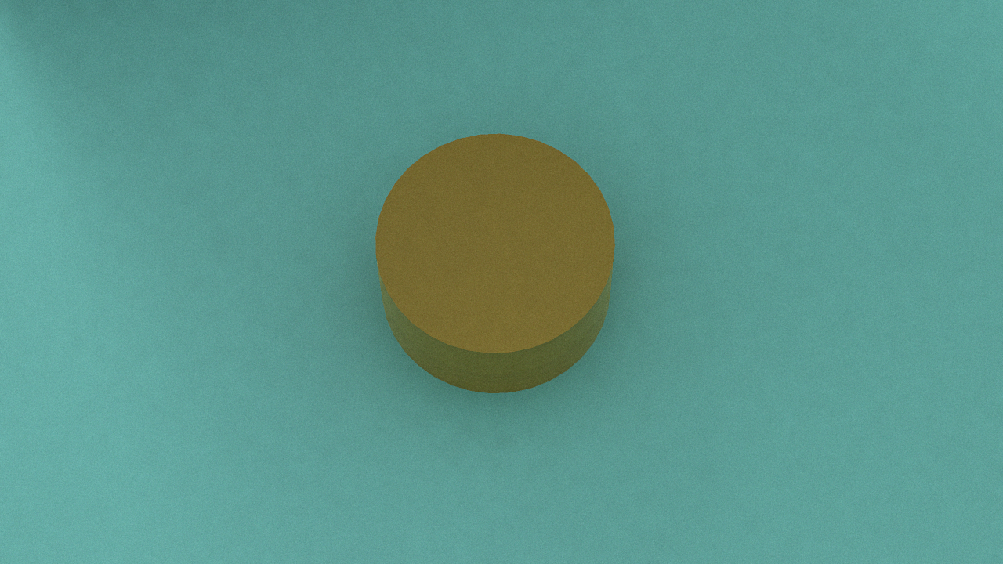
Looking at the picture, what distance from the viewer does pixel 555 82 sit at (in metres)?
0.446

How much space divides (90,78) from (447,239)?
86 mm

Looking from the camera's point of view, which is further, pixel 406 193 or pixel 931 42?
pixel 931 42

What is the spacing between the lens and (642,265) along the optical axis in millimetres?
431

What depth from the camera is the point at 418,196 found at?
413mm

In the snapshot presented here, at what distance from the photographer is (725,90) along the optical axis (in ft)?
1.460

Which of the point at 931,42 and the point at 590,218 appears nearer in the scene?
the point at 590,218

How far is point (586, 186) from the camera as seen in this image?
41.4 centimetres

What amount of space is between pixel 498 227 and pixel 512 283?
11 millimetres

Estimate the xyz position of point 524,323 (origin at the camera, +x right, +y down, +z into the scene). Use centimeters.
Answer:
(0.4, 0.7, 40.4)

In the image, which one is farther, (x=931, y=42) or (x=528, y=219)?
(x=931, y=42)

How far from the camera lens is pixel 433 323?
404 mm

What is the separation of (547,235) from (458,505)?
0.052 meters

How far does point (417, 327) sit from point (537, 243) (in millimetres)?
27

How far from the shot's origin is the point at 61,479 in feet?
1.362

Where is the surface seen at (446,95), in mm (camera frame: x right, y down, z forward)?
(-11, -37, 445)

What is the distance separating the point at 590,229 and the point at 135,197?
9.0 cm

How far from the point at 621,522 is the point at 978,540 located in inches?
2.53

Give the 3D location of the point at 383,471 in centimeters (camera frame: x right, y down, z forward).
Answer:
(-2.2, 3.5, 41.5)

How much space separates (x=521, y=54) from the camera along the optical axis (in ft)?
1.471

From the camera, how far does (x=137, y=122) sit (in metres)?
0.443
